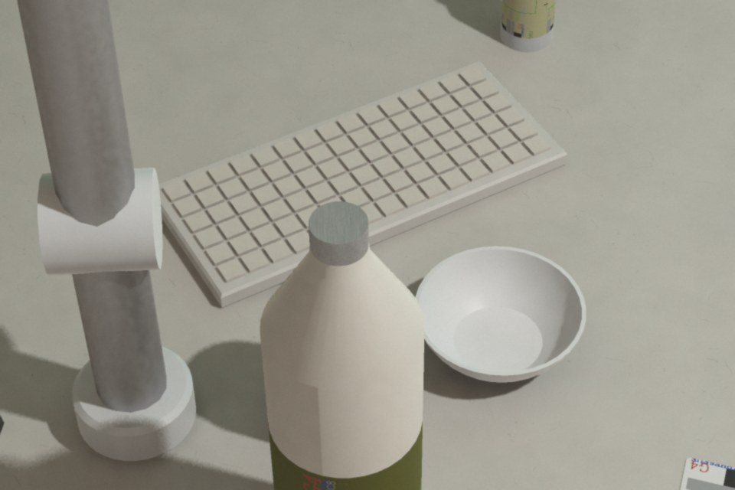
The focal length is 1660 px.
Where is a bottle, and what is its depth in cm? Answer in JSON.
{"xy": [343, 365], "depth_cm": 84.9}
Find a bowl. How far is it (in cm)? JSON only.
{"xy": [501, 313], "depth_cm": 119.1}
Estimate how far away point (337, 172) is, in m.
1.275
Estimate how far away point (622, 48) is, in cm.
139.9
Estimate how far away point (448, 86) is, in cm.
134.2
